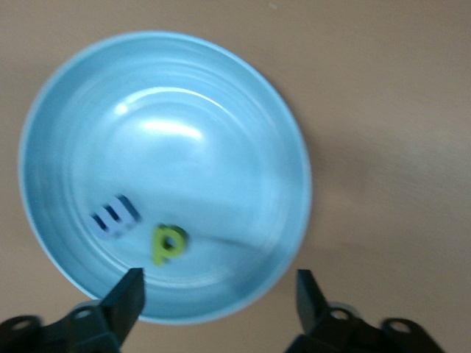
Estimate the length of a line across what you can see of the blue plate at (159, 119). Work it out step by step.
True size: about 19.8 cm
Edge pixels: (28, 116), (302, 235)
Apparent size = sqrt((302 - 28)^2 + (235 - 116)^2) = 299 px
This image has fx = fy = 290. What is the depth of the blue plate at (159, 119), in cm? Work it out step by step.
Distance from the camera = focal length * true size / apparent size = 290 * 19.8 / 299 = 19.2 cm
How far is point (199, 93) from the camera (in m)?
0.193
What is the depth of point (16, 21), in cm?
20.4
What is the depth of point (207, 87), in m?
0.190
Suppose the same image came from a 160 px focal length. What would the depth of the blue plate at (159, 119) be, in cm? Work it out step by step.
Distance from the camera = focal length * true size / apparent size = 160 * 19.8 / 299 = 10.6 cm
